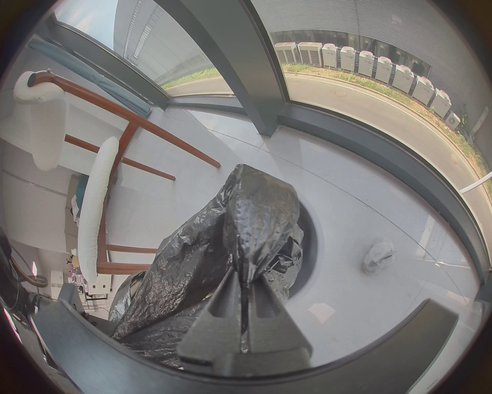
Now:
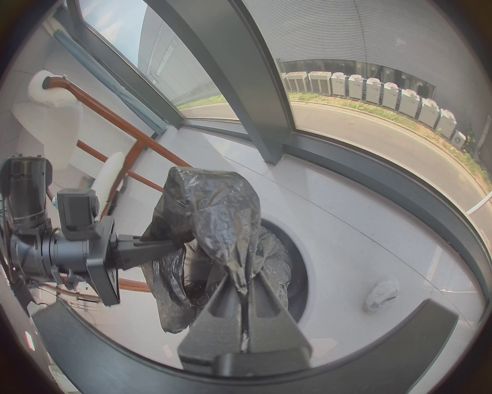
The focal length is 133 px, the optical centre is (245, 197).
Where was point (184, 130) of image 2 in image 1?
[170, 110]
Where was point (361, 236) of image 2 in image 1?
[355, 200]
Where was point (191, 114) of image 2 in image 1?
[176, 92]
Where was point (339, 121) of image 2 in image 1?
[331, 92]
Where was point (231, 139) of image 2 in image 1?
[222, 114]
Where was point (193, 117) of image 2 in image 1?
[179, 95]
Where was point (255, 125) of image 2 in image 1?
[250, 97]
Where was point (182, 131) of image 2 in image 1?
[169, 111]
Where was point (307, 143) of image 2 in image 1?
[301, 114]
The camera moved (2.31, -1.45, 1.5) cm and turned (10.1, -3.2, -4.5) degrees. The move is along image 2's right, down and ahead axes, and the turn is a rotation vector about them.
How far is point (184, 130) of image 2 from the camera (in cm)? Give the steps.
Same point in image 1: (170, 110)
Lens distortion: too large to triangulate
Depth ≈ 130.5 cm
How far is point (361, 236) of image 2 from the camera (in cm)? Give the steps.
Same point in image 1: (355, 200)
Lens distortion: too large to triangulate
Depth ≈ 28.8 cm
